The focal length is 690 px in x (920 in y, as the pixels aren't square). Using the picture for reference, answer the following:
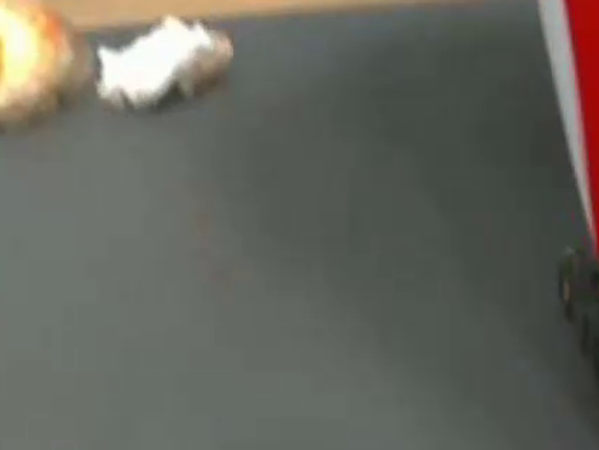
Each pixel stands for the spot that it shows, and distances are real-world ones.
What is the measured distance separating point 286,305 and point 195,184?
105 millimetres

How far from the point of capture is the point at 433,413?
0.792 ft

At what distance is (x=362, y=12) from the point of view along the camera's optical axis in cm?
52.1

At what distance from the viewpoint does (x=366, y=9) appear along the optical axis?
20.65 inches

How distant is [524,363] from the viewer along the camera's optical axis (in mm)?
254

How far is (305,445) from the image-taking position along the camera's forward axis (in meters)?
0.237

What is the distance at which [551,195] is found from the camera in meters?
0.329

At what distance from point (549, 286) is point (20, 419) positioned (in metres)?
0.211

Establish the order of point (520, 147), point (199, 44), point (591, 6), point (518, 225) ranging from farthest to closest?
point (199, 44) → point (520, 147) → point (518, 225) → point (591, 6)

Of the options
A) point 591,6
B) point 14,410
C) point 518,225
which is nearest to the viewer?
point 591,6

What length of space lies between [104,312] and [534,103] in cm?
24.4

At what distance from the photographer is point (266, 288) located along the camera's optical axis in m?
0.304

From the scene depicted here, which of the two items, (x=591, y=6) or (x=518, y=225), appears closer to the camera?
(x=591, y=6)

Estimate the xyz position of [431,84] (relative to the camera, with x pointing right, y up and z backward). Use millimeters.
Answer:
(76, 62, -425)

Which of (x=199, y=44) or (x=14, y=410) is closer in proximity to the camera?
(x=14, y=410)

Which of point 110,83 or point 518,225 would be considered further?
point 110,83

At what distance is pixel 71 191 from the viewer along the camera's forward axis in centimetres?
38.9

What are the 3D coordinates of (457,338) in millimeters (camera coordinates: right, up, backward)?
(58, -32, -267)

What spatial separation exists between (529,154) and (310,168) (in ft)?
0.352

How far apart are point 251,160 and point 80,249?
0.101 metres

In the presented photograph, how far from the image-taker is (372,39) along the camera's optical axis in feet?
1.590

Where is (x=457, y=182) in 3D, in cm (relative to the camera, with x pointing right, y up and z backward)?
(7.4, 1.5, -34.7)

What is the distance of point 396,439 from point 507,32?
0.958 feet
